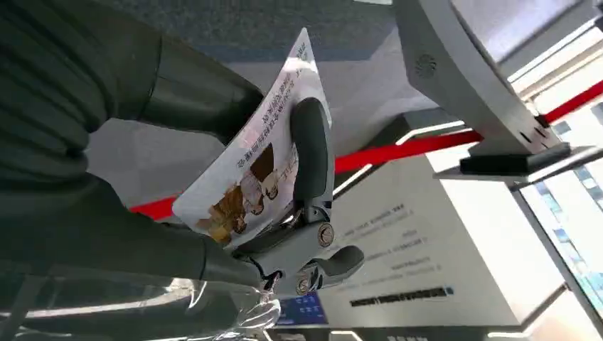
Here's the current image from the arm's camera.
Can you tell me whether the spot at pixel [292, 32] or the spot at pixel [155, 21] is closer to the camera? Return JSON. Answer: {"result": "spot at pixel [155, 21]"}
The spot at pixel [155, 21] is how far from the spot at pixel [525, 155]? Answer in feet. Return JSON. Answer: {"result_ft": 4.5}
If I'm looking through this camera, how far away is the spot at pixel [279, 57]? Answer in feet. Return JSON. Answer: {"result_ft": 5.3}
Judging by depth only, is the spot at pixel [488, 187] nearer to the viewer than the spot at pixel [525, 155]? Return JSON. Answer: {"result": false}
